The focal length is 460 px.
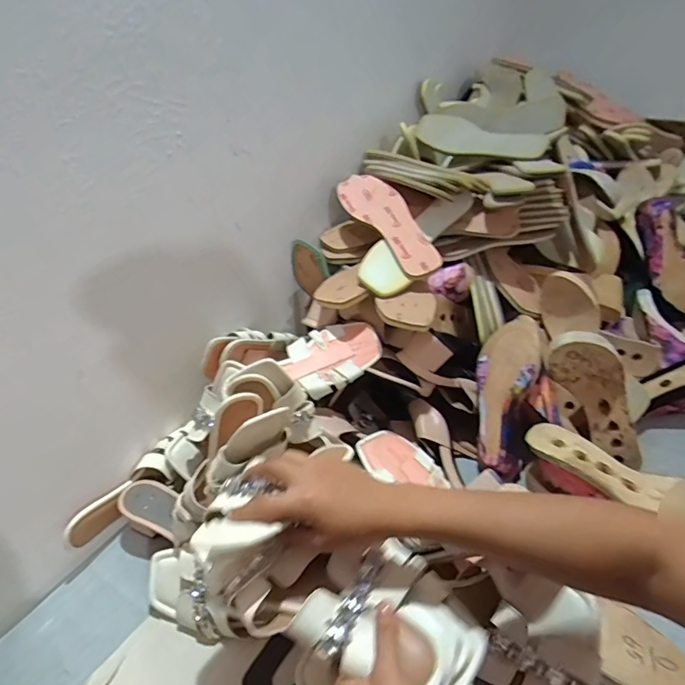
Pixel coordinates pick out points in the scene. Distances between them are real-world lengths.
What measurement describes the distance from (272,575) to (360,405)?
0.374 m

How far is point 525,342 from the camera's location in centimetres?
64.0

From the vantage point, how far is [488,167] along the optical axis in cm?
81.3

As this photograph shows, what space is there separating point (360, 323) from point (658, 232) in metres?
0.592

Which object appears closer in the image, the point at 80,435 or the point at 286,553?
the point at 286,553

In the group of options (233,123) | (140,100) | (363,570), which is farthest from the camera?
(233,123)

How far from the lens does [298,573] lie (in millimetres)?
403

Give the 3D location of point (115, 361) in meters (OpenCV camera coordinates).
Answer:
(-0.280, 0.023, 0.565)

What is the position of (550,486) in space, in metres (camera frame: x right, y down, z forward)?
(0.282, 0.196, 0.623)

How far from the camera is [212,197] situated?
1.957 ft

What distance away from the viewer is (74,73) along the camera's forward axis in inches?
17.07

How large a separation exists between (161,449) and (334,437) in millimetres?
247

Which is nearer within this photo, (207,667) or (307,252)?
(207,667)

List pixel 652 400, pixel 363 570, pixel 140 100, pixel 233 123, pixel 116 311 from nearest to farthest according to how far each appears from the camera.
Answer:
1. pixel 363 570
2. pixel 140 100
3. pixel 116 311
4. pixel 233 123
5. pixel 652 400

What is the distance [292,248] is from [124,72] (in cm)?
34.5

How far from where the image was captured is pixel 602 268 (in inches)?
33.56

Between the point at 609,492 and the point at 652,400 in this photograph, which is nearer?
the point at 609,492

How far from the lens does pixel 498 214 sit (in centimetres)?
71.4

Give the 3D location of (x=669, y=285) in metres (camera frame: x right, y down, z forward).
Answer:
(0.599, -0.104, 0.839)

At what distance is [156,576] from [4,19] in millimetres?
590

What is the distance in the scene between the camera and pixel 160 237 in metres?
0.553

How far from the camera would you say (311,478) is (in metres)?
0.398

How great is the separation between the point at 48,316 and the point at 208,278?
0.204 metres
